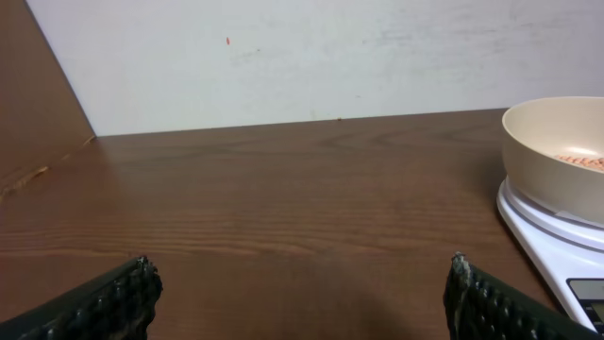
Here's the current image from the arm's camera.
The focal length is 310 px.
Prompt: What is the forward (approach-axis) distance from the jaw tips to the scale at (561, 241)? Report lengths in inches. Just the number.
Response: 5.6

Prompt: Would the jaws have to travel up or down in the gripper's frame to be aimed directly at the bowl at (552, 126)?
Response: down

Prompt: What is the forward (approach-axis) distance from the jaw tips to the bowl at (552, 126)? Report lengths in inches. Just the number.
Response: 10.1

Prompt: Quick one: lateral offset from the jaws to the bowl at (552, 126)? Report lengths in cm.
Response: right by 27.8

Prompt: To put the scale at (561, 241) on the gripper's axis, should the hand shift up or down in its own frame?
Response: down

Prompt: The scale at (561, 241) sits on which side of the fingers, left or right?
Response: right

